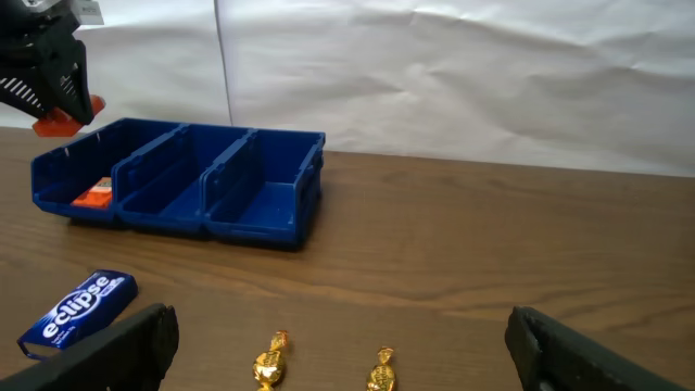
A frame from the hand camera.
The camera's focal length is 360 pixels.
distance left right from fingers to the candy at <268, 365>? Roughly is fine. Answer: left: 58 millimetres
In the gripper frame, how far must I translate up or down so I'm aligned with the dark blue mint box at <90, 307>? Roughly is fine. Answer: down: 135 millimetres
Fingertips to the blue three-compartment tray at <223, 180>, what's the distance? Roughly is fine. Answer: ~324 millimetres
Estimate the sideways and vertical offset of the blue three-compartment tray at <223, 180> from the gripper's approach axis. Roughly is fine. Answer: left: 140 millimetres, down: 93 millimetres
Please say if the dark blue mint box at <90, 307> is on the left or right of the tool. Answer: left
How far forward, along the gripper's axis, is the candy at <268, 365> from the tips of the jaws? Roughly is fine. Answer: ~95 millimetres
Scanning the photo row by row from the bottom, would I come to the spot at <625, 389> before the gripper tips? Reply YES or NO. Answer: YES
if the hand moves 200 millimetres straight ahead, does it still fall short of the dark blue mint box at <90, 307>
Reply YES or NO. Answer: NO
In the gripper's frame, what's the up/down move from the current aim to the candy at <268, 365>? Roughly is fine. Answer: down: 155 millimetres
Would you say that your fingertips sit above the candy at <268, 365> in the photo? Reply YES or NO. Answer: YES
